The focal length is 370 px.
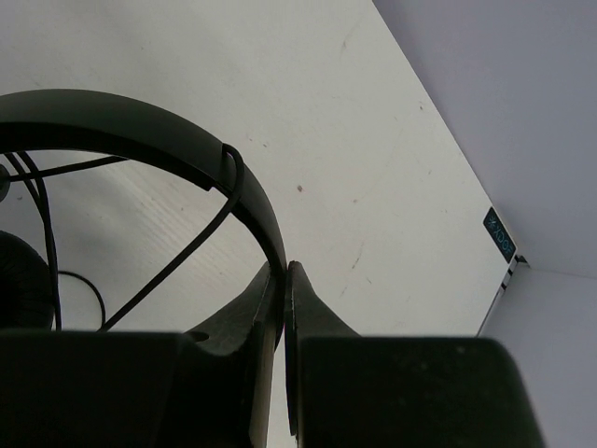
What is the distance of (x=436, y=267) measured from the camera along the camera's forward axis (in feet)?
1.625

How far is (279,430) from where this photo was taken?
7.3 cm

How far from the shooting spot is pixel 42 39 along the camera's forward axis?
249 millimetres

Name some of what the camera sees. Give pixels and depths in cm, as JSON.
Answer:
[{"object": "headband", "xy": [141, 126], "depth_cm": 9.3}]

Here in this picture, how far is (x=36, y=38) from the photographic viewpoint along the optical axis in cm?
24.8

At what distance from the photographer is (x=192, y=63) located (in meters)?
0.303

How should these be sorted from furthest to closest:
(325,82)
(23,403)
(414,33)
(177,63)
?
1. (414,33)
2. (325,82)
3. (177,63)
4. (23,403)

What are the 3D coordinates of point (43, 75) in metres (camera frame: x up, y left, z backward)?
(0.107, 0.178, -0.251)

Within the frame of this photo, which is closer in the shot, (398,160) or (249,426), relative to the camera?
(249,426)

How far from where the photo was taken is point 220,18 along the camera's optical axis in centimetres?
31.2

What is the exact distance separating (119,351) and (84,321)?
0.956 ft

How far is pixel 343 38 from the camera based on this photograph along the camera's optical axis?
383mm

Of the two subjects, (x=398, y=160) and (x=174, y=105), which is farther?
(x=398, y=160)

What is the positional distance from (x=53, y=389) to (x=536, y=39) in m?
0.443

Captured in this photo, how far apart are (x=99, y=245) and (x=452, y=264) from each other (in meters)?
0.442

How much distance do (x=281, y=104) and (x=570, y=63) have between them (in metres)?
0.277

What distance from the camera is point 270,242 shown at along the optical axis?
11.5cm

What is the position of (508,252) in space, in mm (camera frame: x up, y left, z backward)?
(-37, -344, -594)
